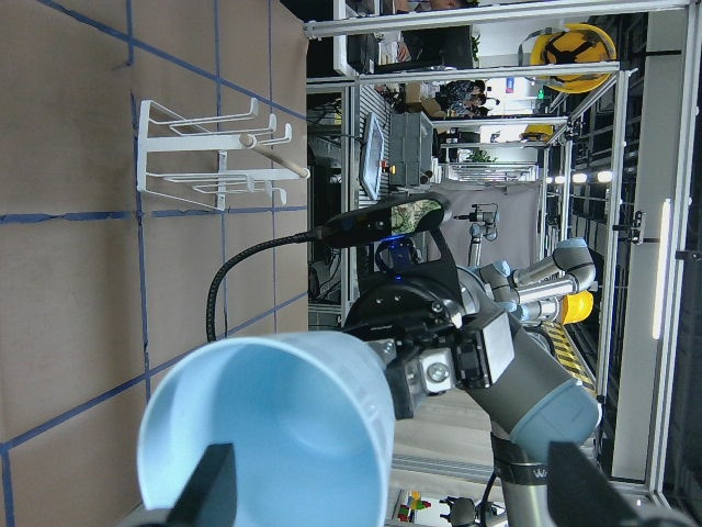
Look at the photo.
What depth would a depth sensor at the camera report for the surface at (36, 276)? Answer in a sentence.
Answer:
Relative to the camera, the surface at (36, 276) sits at a depth of 568 mm.
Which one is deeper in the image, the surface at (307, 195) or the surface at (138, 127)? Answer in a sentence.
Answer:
Ranking the surface at (138, 127) and the surface at (307, 195) by depth, the farther comes out as the surface at (307, 195).
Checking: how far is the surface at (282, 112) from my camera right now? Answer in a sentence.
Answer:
The range from the camera to the surface at (282, 112) is 1214 mm.
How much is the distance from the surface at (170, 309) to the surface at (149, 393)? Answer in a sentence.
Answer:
The 3D distance between the surface at (170, 309) and the surface at (149, 393) comes to 133 mm.
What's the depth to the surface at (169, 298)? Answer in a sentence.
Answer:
Relative to the camera, the surface at (169, 298) sits at a depth of 812 mm.
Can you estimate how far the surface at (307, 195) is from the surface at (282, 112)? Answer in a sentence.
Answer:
The estimated distance from the surface at (307, 195) to the surface at (282, 112) is 277 mm.
